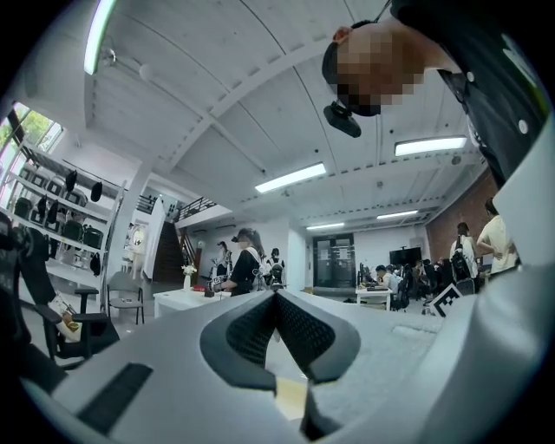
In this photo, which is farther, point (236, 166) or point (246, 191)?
point (246, 191)

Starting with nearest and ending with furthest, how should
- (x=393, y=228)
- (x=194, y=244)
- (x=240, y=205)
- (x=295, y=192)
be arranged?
(x=295, y=192)
(x=240, y=205)
(x=393, y=228)
(x=194, y=244)

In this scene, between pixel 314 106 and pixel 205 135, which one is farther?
pixel 205 135

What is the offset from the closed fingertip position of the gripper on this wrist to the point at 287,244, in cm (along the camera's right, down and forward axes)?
(30.3, 70.4, 406.6)

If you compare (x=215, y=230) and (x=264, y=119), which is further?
(x=215, y=230)

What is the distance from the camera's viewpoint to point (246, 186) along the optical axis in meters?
3.060

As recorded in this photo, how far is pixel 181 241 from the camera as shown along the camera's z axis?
528.0 cm

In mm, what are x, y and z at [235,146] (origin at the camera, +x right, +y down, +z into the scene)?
(-703, -1257, 1932)

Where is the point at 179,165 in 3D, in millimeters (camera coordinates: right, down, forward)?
(-2097, -1203, 2256)

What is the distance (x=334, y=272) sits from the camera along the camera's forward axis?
5434 millimetres

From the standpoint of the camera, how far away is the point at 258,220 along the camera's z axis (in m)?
4.672

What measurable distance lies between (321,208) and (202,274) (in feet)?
19.406

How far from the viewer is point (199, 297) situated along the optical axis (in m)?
1.265

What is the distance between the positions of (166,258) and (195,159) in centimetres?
445.7

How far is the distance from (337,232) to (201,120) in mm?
6065

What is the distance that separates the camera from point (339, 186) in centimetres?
285.2

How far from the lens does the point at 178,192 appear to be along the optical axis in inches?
277.02

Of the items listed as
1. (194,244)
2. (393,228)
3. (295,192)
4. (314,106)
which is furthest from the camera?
(194,244)

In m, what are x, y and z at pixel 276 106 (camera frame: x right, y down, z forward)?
(-0.021, -1.434, 1.305)

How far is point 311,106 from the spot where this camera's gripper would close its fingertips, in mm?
1924

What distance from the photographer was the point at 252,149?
1974 mm

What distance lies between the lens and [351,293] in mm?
4486

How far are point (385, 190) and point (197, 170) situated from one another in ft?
14.710

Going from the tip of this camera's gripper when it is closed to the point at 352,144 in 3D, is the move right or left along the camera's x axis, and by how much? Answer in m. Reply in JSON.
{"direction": "right", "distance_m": 1.170}

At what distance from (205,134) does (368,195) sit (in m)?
3.876

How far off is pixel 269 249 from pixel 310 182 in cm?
262.3

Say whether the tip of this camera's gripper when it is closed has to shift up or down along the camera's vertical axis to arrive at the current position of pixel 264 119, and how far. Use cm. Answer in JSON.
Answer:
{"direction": "up", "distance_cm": 143.0}
